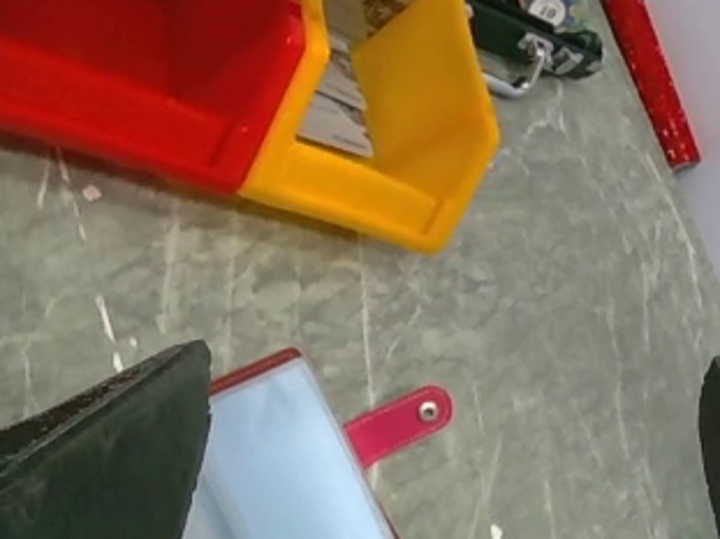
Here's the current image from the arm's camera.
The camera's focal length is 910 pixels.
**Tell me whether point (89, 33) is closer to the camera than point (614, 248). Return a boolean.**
True

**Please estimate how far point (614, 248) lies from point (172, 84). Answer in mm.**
374

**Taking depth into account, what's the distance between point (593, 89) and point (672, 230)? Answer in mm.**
138

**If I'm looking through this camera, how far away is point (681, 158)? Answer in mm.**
815

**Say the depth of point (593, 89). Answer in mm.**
749

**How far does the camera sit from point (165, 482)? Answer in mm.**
133

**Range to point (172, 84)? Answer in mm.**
405

